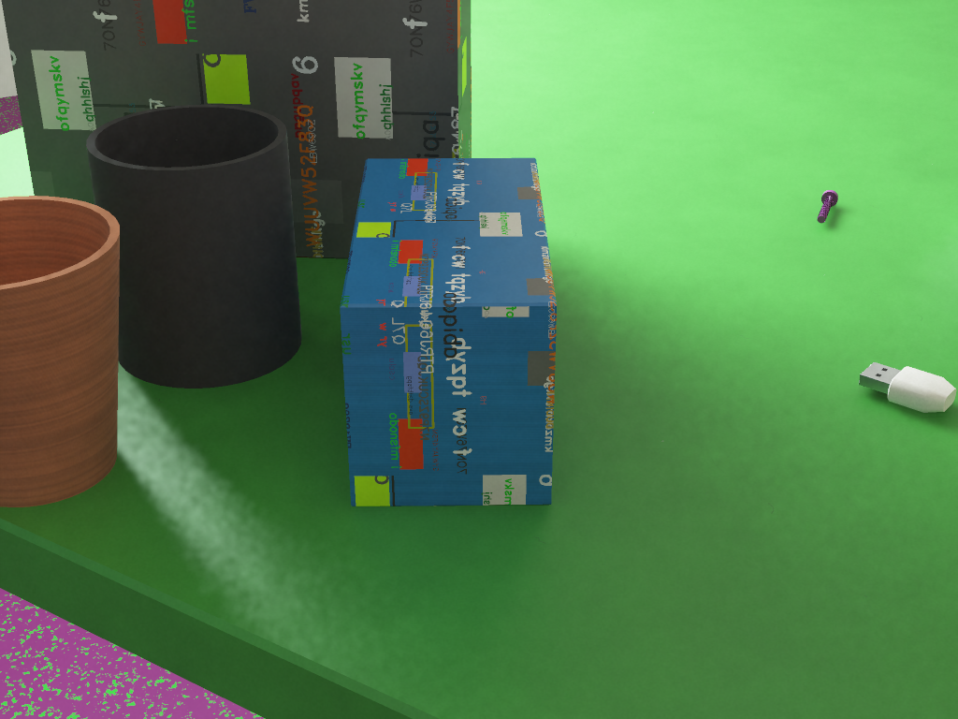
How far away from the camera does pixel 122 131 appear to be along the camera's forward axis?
0.505 m

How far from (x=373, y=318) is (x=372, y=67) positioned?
189mm

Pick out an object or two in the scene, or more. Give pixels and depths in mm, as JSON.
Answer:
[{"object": "USB stick", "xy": [909, 388], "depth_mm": 480}, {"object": "mug", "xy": [200, 242], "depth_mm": 472}]

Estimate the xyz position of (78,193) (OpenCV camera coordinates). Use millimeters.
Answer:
(-174, -72, 594)

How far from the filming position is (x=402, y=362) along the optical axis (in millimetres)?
406

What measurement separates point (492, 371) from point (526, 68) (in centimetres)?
47.9

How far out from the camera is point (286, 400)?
1.610ft

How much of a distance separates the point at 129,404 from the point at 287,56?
16.2cm

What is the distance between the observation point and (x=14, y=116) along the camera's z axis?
266.5 centimetres

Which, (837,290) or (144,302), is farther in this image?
(837,290)

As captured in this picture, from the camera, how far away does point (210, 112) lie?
1.700 ft

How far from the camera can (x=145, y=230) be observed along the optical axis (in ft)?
1.543

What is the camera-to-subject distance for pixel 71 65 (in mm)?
566

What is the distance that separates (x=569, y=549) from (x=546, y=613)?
0.103ft

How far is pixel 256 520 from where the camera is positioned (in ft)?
1.395

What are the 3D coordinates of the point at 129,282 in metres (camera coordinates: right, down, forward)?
(-0.124, -0.027, 0.484)

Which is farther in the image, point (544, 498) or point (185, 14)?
point (185, 14)

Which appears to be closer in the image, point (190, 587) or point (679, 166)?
point (190, 587)
